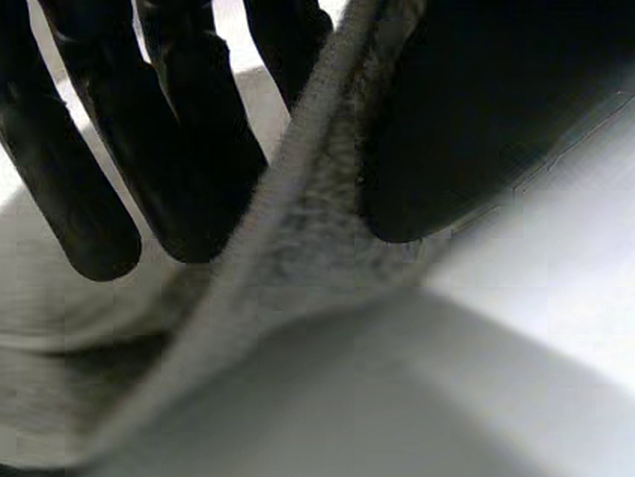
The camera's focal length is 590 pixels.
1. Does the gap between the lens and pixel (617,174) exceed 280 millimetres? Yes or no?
no
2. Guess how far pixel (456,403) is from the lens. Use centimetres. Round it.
About 12 centimetres from the camera.
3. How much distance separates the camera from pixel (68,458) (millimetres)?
Its depth is about 137 millimetres.
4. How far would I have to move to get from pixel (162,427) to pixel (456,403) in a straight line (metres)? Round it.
I get 0.07 metres.
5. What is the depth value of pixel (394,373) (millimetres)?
Looks like 129 millimetres.
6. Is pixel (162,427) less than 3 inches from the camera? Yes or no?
no
